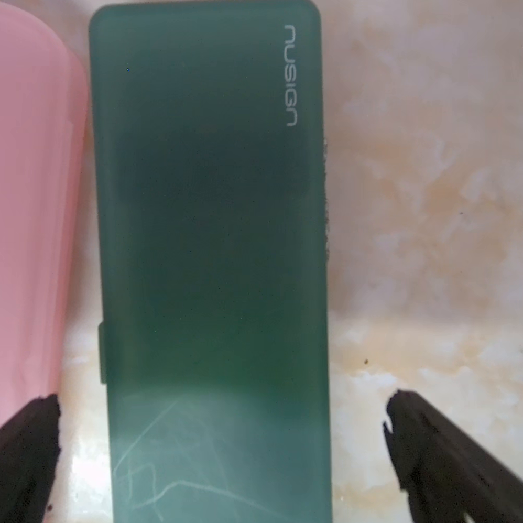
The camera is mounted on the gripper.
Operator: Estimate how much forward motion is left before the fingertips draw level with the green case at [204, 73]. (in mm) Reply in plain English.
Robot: The green case at [204, 73] lies ahead of the gripper tips, along the gripper axis, by 52 mm.
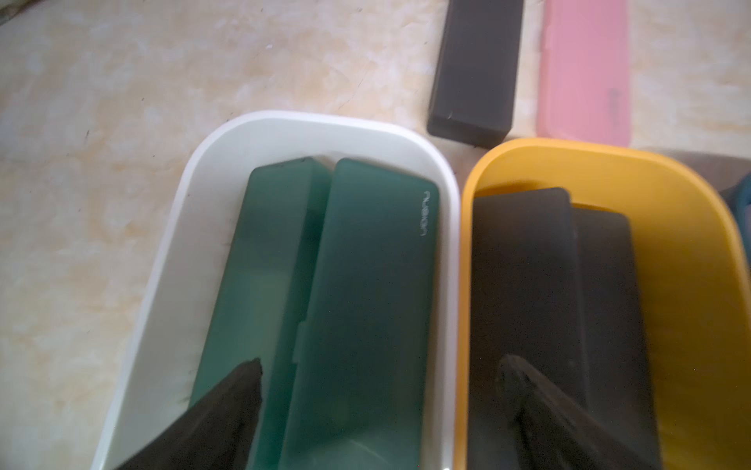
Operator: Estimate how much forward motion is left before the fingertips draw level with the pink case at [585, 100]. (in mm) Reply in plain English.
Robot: The pink case at [585, 100] lies ahead of the gripper tips, along the gripper axis, by 203 mm.
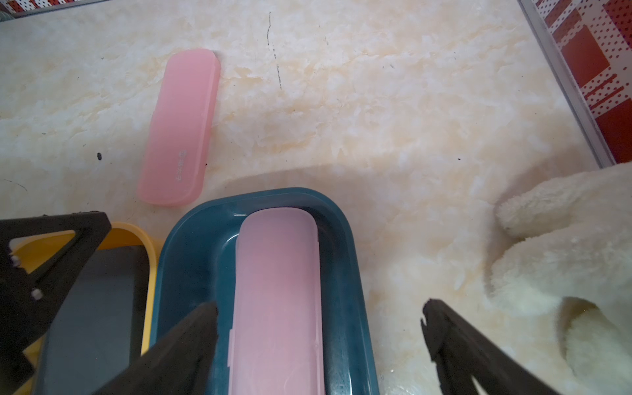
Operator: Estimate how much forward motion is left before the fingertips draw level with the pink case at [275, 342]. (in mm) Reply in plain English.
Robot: The pink case at [275, 342] lies ahead of the gripper tips, along the gripper axis, by 55 mm.
